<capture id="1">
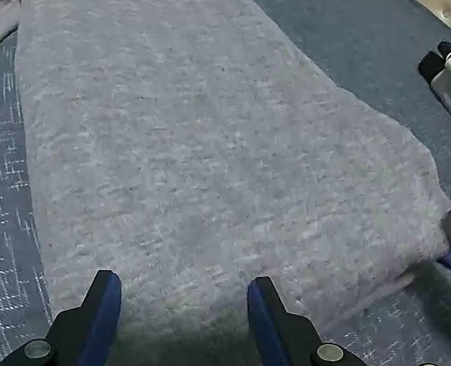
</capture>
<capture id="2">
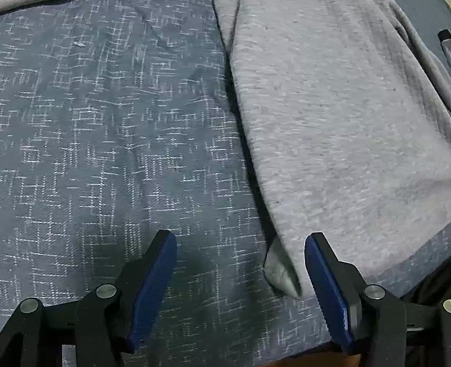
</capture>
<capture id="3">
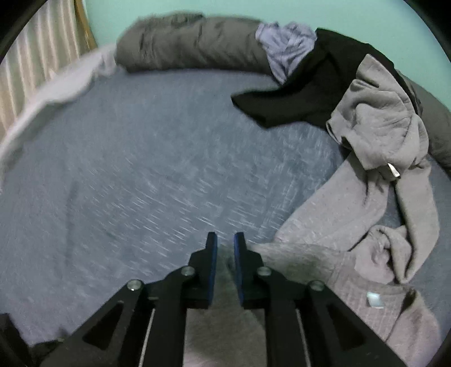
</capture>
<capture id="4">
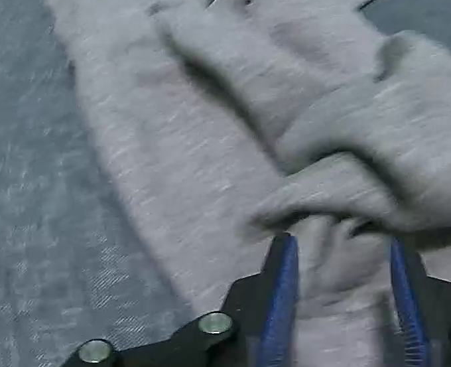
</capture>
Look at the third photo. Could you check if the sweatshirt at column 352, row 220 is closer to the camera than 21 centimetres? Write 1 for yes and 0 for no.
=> 1
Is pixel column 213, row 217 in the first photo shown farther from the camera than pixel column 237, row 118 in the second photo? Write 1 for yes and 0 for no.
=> 0
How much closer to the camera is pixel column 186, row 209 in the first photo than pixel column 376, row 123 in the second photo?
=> 14.0 centimetres
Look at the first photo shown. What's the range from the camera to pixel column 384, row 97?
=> 37.3 centimetres
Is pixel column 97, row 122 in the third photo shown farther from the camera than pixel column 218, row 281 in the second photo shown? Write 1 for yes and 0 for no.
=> 1
